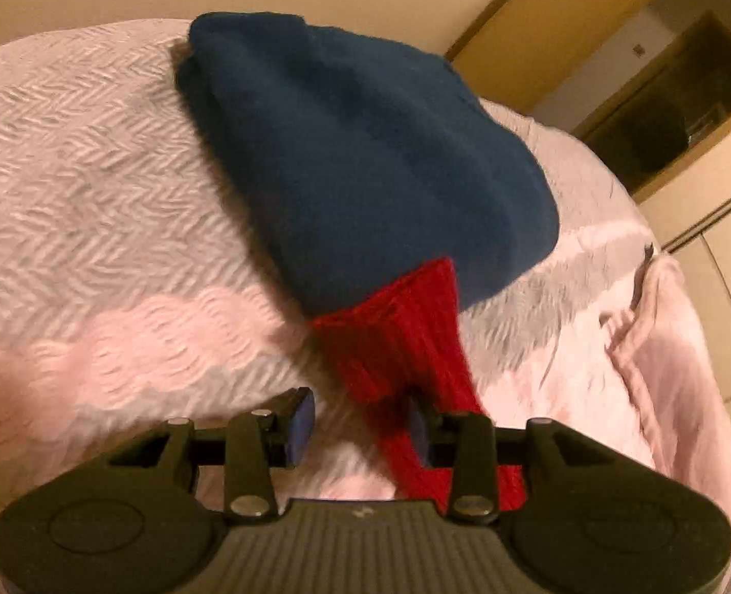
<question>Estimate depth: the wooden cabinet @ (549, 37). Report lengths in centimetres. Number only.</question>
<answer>126.3</answer>
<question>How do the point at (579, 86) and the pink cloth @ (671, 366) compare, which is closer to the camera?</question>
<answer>pink cloth @ (671, 366)</answer>
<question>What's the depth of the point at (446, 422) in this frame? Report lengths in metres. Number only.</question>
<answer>0.104</answer>
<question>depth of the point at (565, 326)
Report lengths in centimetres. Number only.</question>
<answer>32.5</answer>
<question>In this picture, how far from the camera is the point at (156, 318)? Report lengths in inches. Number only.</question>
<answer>4.6</answer>
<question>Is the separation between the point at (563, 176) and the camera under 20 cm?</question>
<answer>No.</answer>
